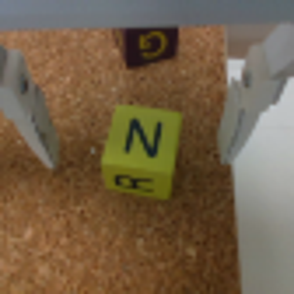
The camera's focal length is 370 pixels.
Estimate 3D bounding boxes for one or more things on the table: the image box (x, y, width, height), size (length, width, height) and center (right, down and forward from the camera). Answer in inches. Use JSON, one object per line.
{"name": "yellow letter cube", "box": [102, 105, 80, 95], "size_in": [1.4, 1.4, 1.4], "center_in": [-0.1, 0.2, 7.6]}

